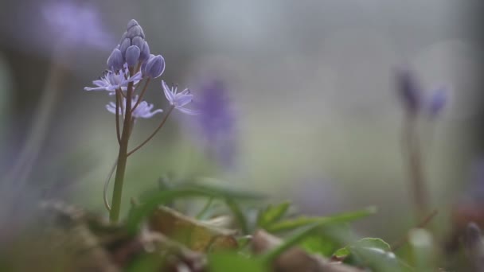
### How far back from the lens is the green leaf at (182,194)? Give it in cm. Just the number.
40.7

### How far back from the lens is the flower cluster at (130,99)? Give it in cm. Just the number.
42.4

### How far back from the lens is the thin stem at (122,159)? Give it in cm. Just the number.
42.3

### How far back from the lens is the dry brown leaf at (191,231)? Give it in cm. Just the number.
42.9

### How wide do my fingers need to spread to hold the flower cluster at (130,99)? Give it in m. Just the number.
0.057

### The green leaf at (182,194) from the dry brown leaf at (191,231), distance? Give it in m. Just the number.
0.030

